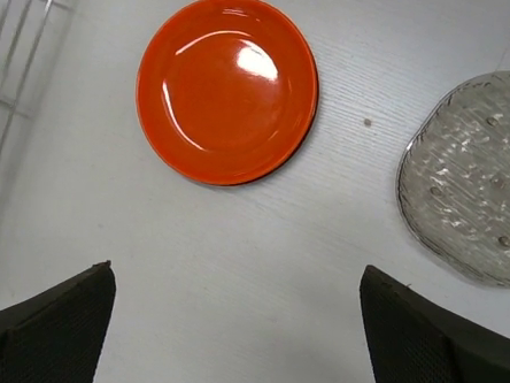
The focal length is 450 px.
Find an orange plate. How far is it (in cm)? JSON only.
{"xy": [228, 85], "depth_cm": 37.7}
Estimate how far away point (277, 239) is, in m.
0.381
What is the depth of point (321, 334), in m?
0.376
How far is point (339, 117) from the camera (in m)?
0.365
